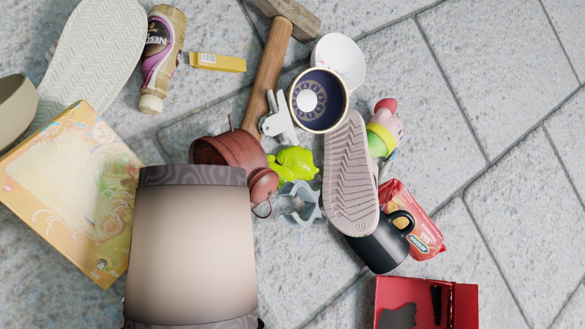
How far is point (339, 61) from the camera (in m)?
0.776
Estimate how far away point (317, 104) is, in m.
0.707
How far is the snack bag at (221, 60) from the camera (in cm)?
70.7
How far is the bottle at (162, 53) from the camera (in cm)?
64.2
